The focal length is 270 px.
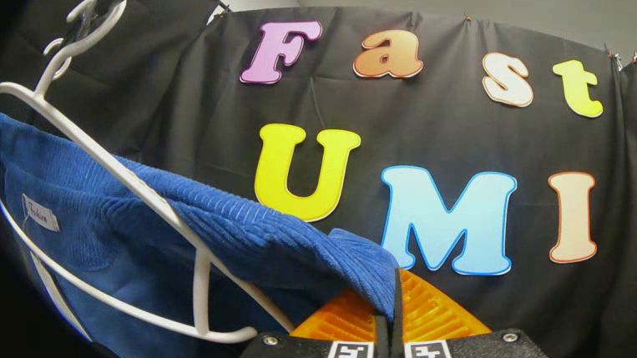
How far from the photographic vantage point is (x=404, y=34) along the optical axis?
782 mm

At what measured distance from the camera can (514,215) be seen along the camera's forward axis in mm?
542

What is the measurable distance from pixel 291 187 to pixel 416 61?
1.950 feet

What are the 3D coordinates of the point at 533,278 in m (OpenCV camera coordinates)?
(0.518, 0.322, 0.483)

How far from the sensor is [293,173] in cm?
77.2

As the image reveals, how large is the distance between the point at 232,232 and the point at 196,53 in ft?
3.922

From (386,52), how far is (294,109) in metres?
0.376

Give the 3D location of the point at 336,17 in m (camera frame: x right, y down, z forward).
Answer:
(0.032, -0.713, 0.879)

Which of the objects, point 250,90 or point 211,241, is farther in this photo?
point 250,90

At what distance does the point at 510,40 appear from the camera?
0.667 meters

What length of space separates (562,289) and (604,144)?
0.543 meters

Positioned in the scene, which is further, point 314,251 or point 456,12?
point 456,12

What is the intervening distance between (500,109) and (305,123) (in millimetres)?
594

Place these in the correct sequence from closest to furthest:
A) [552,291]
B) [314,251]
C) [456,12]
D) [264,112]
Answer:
[314,251]
[552,291]
[264,112]
[456,12]

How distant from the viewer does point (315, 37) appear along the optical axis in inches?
34.45

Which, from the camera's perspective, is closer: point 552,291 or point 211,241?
point 211,241

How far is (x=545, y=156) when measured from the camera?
546 mm

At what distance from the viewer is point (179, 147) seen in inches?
35.76

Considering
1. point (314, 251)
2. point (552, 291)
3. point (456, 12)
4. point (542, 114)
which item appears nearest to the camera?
point (314, 251)

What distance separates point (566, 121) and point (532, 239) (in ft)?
1.455

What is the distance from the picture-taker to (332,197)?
71.2 cm

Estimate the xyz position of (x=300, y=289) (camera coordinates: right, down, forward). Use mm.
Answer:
(-15, 77, 154)

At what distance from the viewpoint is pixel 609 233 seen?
16.23 inches
